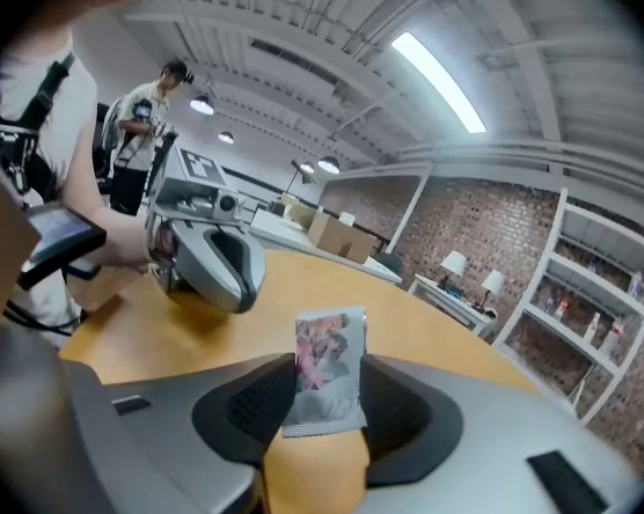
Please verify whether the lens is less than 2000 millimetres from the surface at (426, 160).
No
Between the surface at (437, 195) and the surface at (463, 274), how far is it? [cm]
Around 133.6 centimetres
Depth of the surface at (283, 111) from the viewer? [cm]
Around 348.1 centimetres
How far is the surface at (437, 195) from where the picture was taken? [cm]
Around 231.7 centimetres
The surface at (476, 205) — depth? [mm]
Around 1715 millimetres
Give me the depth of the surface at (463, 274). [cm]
Around 168.7 centimetres
